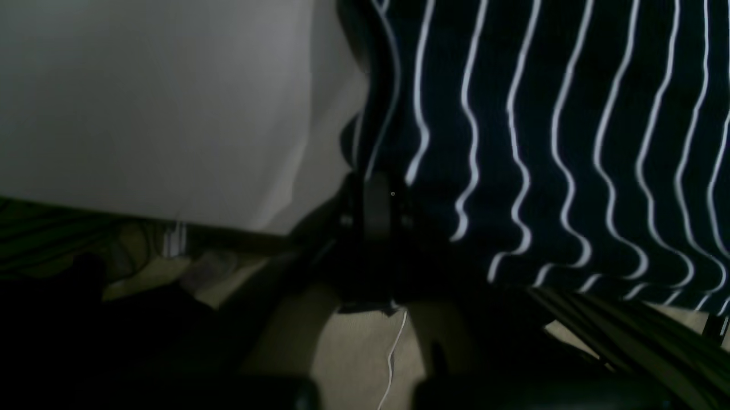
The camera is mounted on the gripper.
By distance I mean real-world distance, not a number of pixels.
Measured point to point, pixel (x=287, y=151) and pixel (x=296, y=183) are 0.016 m apart.
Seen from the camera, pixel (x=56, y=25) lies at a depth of 0.142 m.
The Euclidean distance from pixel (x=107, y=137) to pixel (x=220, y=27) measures 0.079 m.
